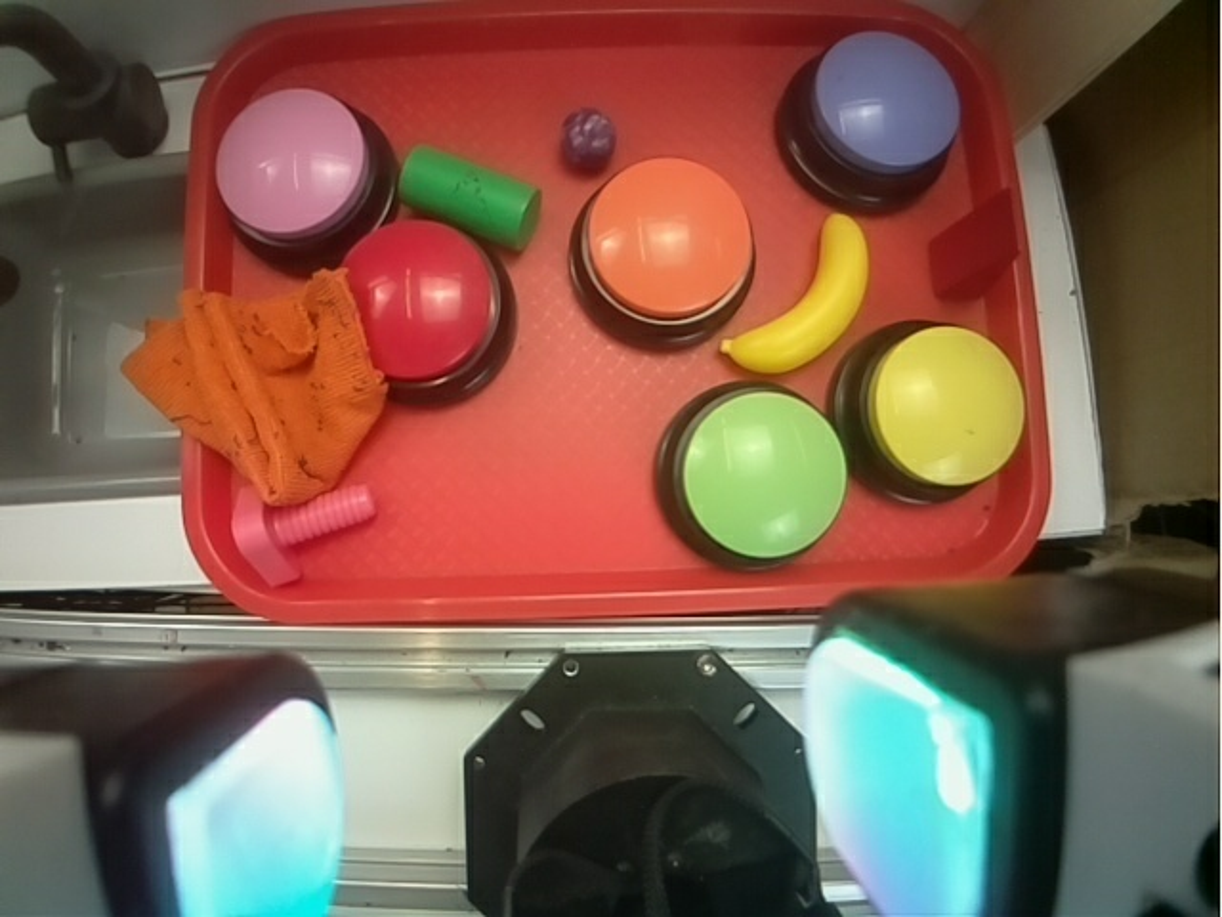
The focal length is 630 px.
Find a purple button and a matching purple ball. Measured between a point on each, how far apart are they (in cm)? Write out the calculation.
Purple button: pixel (886, 100), depth ≈ 28.0 cm
Matching purple ball: pixel (589, 136), depth ≈ 28.7 cm
Offset in the image plane ≈ 14.0 cm
Depth offset = 28.7 − 28.0 = 0.7 cm
Total distance = √(offset in the image plane² + depth offset²) = √(14.0² + 0.7²) = 14.0 cm
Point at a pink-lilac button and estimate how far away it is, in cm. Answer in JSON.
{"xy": [291, 165], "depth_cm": 27.6}
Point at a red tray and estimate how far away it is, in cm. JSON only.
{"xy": [613, 574], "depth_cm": 29.6}
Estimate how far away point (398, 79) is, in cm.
31.3
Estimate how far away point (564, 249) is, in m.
0.307
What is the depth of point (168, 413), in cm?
27.9
